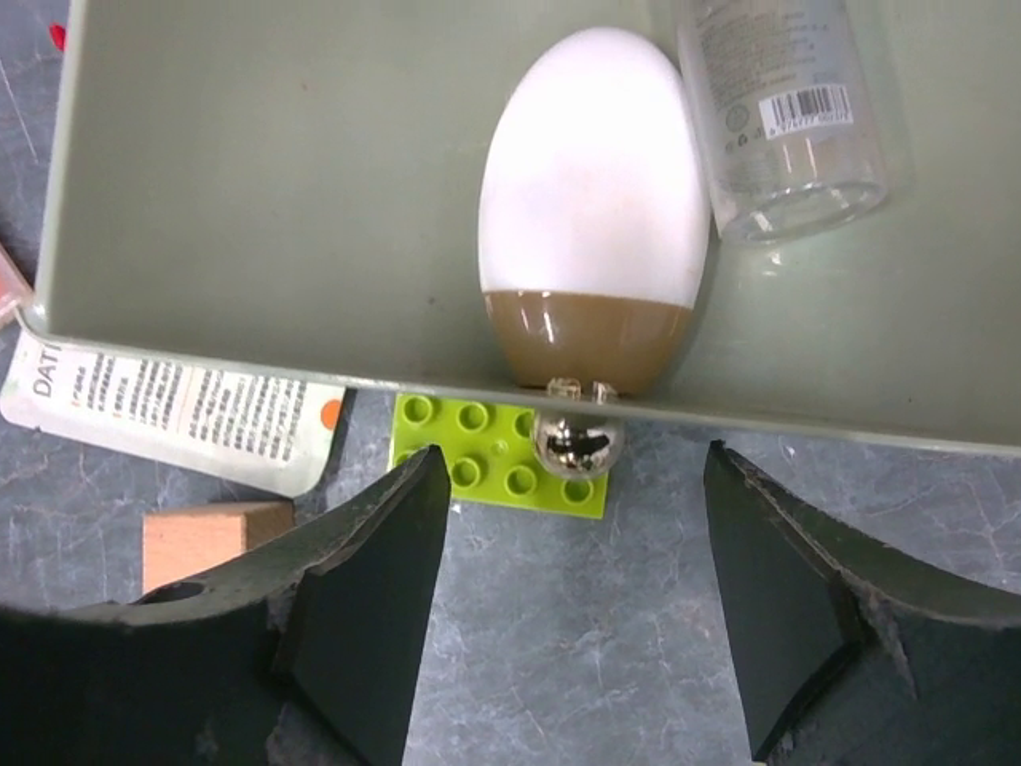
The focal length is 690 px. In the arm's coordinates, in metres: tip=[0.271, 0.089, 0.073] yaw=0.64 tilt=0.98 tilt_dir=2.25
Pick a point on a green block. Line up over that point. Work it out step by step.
Green block: pixel (479, 431)
Going straight down, the gripper lands at: (578, 461)
Gap right in the image ≈ -0.030 m
Gap up in the image ≈ 0.008 m
Image right, in the arm's axes = (cos(yaw), sin(yaw)) = (cos(0.64), sin(0.64)) = (0.802, 0.597)
Image up, in the arm's axes = (-sin(yaw), cos(yaw)) = (-0.597, 0.802)
Move = gap right × image right + gap up × image up = -0.030 × (0.802, 0.597) + 0.008 × (-0.597, 0.802) = (-0.029, -0.011) m
New position = tip + move = (0.271, 0.089) + (-0.029, -0.011) = (0.242, 0.078) m
Distance to move = √((-0.029)² + (-0.011)²) = 0.031 m
Already lined up (within 0.02 m)? 0.031 ≥ 0.02, so no
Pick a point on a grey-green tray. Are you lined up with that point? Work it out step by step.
Grey-green tray: pixel (273, 136)
Going straight down, the gripper lands at: (578, 461)
Gap right in the image ≈ -0.075 m
Gap up in the image ≈ 0.081 m
Image right, in the arm's axes = (cos(yaw), sin(yaw)) = (cos(0.64), sin(0.64)) = (0.802, 0.597)
Image up, in the arm's axes = (-sin(yaw), cos(yaw)) = (-0.597, 0.802)
Move = gap right × image right + gap up × image up = -0.075 × (0.802, 0.597) + 0.081 × (-0.597, 0.802) = (-0.109, 0.020) m
New position = tip + move = (0.271, 0.089) + (-0.109, 0.020) = (0.162, 0.109) m
Distance to move = √((-0.109)² + 0.020²) = 0.111 m
Lined up (within 0.02 m)? 0.111 ≥ 0.02, so no
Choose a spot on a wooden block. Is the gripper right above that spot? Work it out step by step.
Wooden block: pixel (203, 535)
Going straight down, the gripper lands at: (578, 461)
Gap right in the image ≈ -0.105 m
Gap up in the image ≈ -0.020 m
Image right, in the arm's axes = (cos(yaw), sin(yaw)) = (cos(0.64), sin(0.64)) = (0.802, 0.597)
Image up, in the arm's axes = (-sin(yaw), cos(yaw)) = (-0.597, 0.802)
Move = gap right × image right + gap up × image up = -0.105 × (0.802, 0.597) + (-0.020) × (-0.597, 0.802) = (-0.072, -0.079) m
New position = tip + move = (0.271, 0.089) + (-0.072, -0.079) = (0.199, 0.010) m
Distance to move = √((-0.072)² + (-0.079)²) = 0.107 m
Lined up (within 0.02 m)? 0.107 ≥ 0.02, so no
